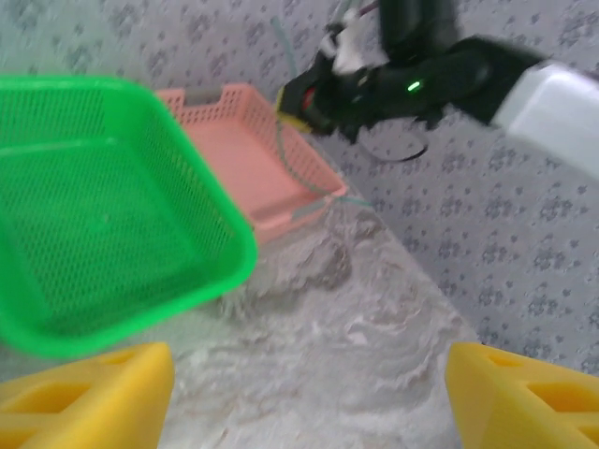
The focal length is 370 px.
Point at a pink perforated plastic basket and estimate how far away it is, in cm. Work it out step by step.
Pixel: (229, 122)
Edge pixels: (217, 89), (308, 222)
Span in the image = sqrt((308 - 217)^2 + (222 - 89)^2) = 161 px
Physical span: about 29.2 cm
Distance from the camera = focal length * physical span / span in the image = 370 * 29.2 / 161 = 67.1 cm
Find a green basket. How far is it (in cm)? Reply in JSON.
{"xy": [124, 234], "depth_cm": 49.0}
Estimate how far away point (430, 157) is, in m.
0.715
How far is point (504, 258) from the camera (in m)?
0.658
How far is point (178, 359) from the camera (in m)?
0.426
